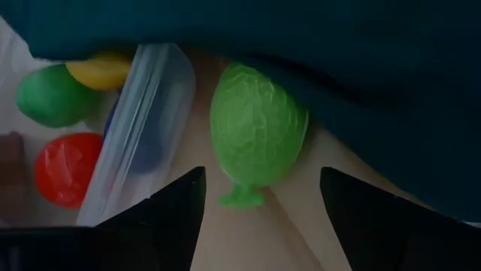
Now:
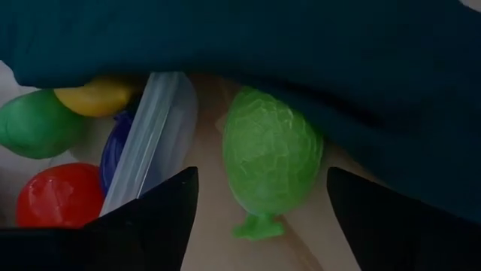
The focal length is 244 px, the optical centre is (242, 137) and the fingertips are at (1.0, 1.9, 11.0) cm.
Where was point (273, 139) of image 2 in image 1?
[253, 111]
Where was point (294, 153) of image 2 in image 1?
[273, 125]
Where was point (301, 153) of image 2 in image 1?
[280, 125]
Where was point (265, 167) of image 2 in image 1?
[244, 138]
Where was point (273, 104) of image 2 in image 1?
[256, 77]
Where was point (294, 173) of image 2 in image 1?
[273, 145]
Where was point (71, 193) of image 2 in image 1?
[80, 158]
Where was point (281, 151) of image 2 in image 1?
[260, 123]
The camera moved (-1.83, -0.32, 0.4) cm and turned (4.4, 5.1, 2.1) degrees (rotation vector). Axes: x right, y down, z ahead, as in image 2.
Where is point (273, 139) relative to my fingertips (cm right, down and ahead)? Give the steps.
In image 1: (253, 111)
Lens distortion: small
Without the rotation = (253, 111) rotated by (-4.4, -5.1, -2.1) degrees = (231, 130)
Shift in x = 231 - 273 = -42 px
Pixels from centre = 231 - 242 = -11 px
Depth = (focal length · move right - pixels from centre · move ahead) / shift = (244 · (-1.83) - (-11) · 0.4) / (-42) = (-446.52 - (-4.4)) / (-42) = -442.12 / (-42) = 10.5 cm
Right of the camera = (x - centre x) · depth / focal length = (273 - 242) · 10.5 / 244 = 1.3 cm
Down from the camera = (y - centre y) · depth / focal length = (139 - 137) · 10.5 / 244 = 0.1 cm
Offset = (right, down, depth) - fingertips = (1.3, 0.1, 10.5) - (1.0, 1.9, 11.0) = (0.3, -1.8, -0.5) cm
Between the fingers? no
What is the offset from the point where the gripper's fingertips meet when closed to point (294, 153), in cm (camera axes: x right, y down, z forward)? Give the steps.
In image 1: (273, 125)
Lens distortion: small
Without the rotation = (273, 125) rotated by (-4.4, -5.1, -2.1) degrees = (251, 143)
Shift in x = 251 - 294 = -43 px
Pixels from centre = 251 - 242 = 9 px
Depth = (focal length · move right - pixels from centre · move ahead) / shift = (244 · (-1.83) - 9 · 0.4) / (-43) = (-446.52 - 3.6) / (-43) = -450.12 / (-43) = 10.5 cm
Right of the camera = (x - centre x) · depth / focal length = (294 - 242) · 10.5 / 244 = 2.2 cm
Down from the camera = (y - centre y) · depth / focal length = (153 - 137) · 10.5 / 244 = 0.7 cm
Offset = (right, down, depth) - fingertips = (2.2, 0.7, 10.5) - (1.0, 1.9, 11.0) = (1.2, -1.2, -0.5) cm
Between the fingers? maybe
